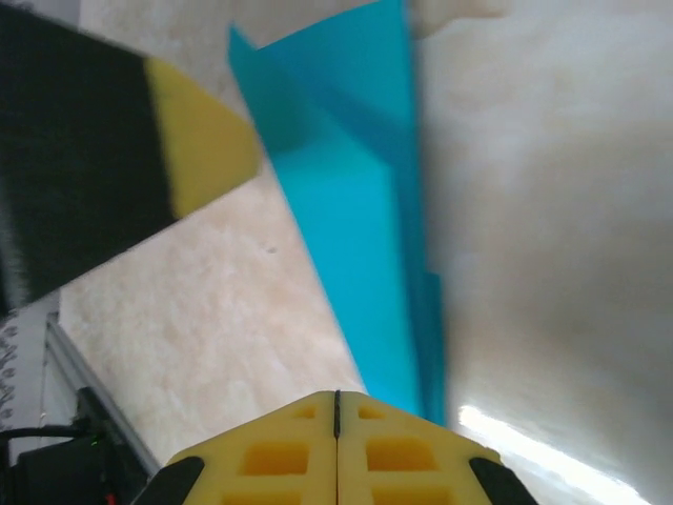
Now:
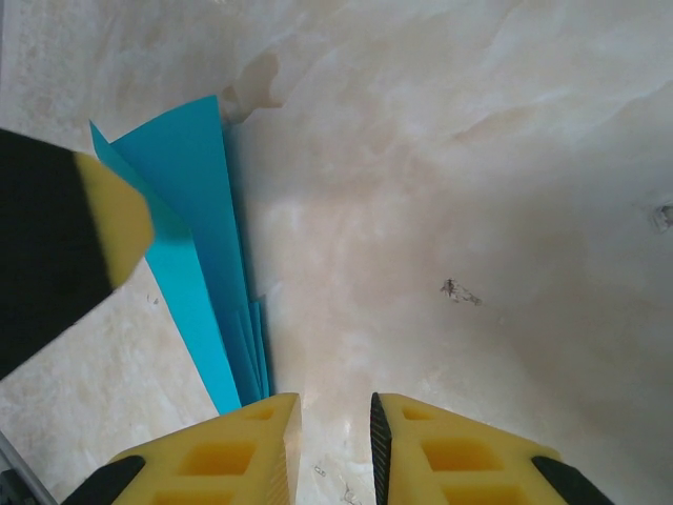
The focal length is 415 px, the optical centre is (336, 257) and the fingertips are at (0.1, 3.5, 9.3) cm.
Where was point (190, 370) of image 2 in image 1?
[316, 336]
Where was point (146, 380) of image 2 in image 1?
[252, 335]
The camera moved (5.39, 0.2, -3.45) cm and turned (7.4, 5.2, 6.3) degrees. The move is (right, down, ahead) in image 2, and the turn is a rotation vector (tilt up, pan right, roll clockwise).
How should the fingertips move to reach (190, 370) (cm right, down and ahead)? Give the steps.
In image 1: (316, 336)
Lens distortion: small
Without the rotation = (316, 336) rotated by (-7.4, -5.2, -6.3) degrees = (289, 398)
Shift in x = 289 - 190 = 99 px
Pixels from centre = 289 - 336 = -47 px
Depth = (focal length · move right - pixels from centre · move ahead) / shift = (415 · 5.39 - (-47) · (-3.45)) / 99 = (2236.85 - 162.15) / 99 = 2074.7 / 99 = 21.0 cm
Right of the camera = (x - centre x) · depth / focal length = (190 - 336) · 21.0 / 415 = -7.4 cm
Down from the camera = (y - centre y) · depth / focal length = (370 - 257) · 21.0 / 415 = 5.7 cm
Offset = (right, down, depth) - fingertips = (-7.4, 5.7, 21.0) - (0.1, 3.5, 9.3) = (-7.5, 2.2, 11.7) cm
Between the fingers? no
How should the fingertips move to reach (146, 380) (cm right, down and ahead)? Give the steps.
In image 1: (252, 335)
Lens distortion: small
Without the rotation = (252, 335) rotated by (-7.4, -5.2, -6.3) degrees = (221, 406)
Shift in x = 221 - 146 = 75 px
Pixels from centre = 221 - 336 = -115 px
Depth = (focal length · move right - pixels from centre · move ahead) / shift = (415 · 5.39 - (-115) · (-3.45)) / 75 = (2236.85 - 396.75) / 75 = 1840.1 / 75 = 24.5 cm
Right of the camera = (x - centre x) · depth / focal length = (146 - 336) · 24.5 / 415 = -11.2 cm
Down from the camera = (y - centre y) · depth / focal length = (380 - 257) · 24.5 / 415 = 7.3 cm
Offset = (right, down, depth) - fingertips = (-11.2, 7.3, 24.5) - (0.1, 3.5, 9.3) = (-11.3, 3.8, 15.2) cm
Between the fingers? no
